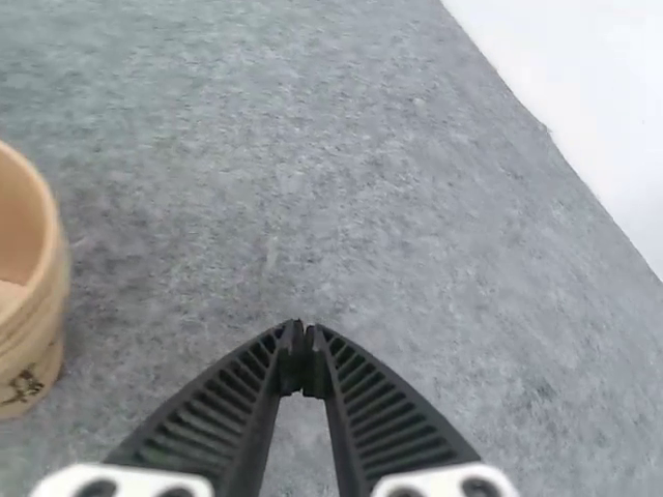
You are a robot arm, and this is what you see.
**Question:** Estimate how far from the lens the spot at pixel (112, 301) is. Round it. Don't use digits.
**Answer:** Twenty-four centimetres.

**Question:** How far is the spot at pixel (45, 280) from me, looking through this camera? Round it. Don't use digits.
**Answer:** Thirteen centimetres.

**Question:** Which lies at the greater depth: the spot at pixel (390, 213) or the spot at pixel (387, 319)?
**Answer:** The spot at pixel (390, 213).

**Question:** Find the distance between the spot at pixel (497, 364) and the camera. Round it. Don't use digits.
**Answer:** Thirty-one centimetres.

**Question:** Figure out whether the spot at pixel (196, 297) or the spot at pixel (154, 44) is nearer the camera.
**Answer:** The spot at pixel (196, 297).

**Question:** What's the distance between the spot at pixel (390, 213) and the spot at pixel (45, 280)? Round it. Don't use digits.
**Answer:** Twenty-four centimetres.

